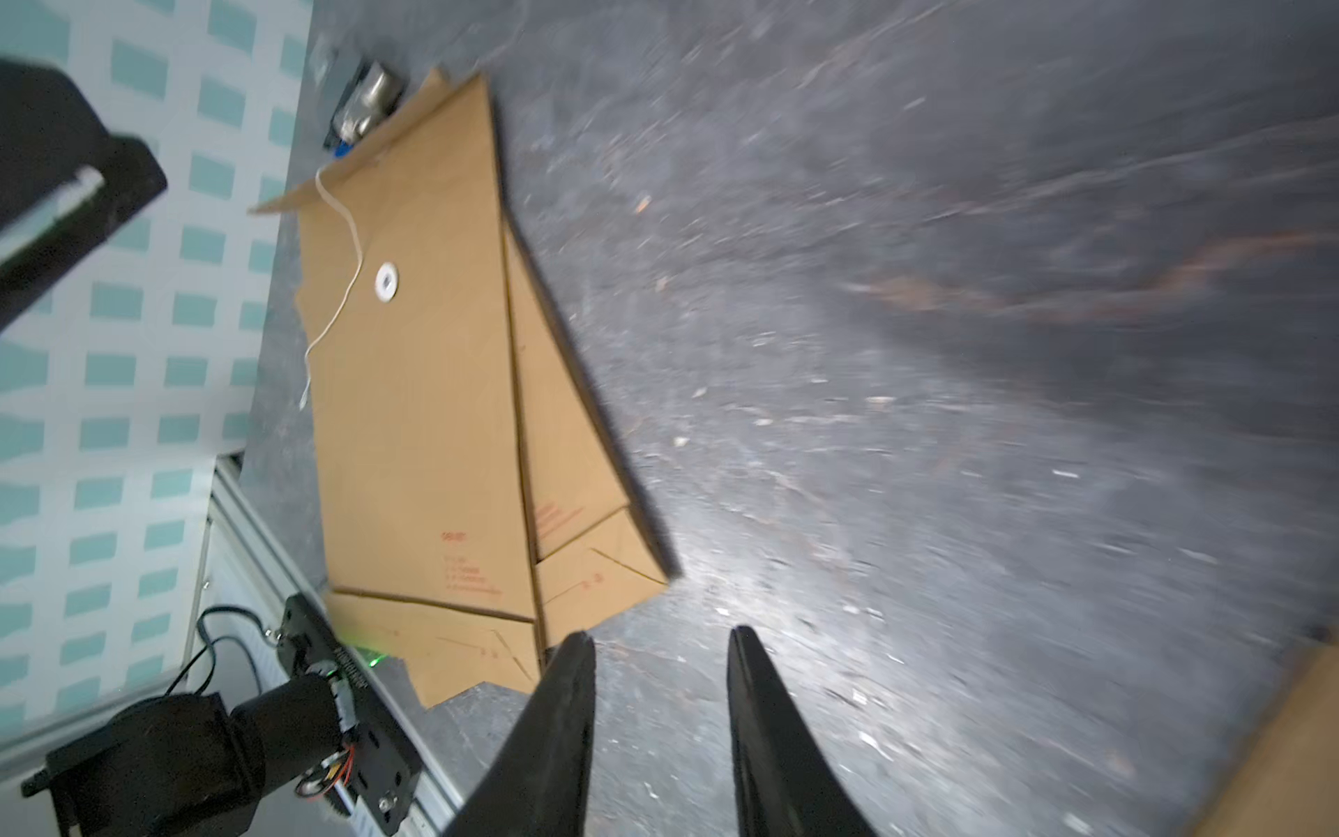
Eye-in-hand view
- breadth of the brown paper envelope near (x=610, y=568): 1.6 inches
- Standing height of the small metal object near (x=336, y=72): 0.8 inches
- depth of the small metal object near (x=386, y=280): 13.2 inches
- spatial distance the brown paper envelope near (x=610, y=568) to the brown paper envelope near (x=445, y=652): 6.2 inches
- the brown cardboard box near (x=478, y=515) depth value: 11.7 inches
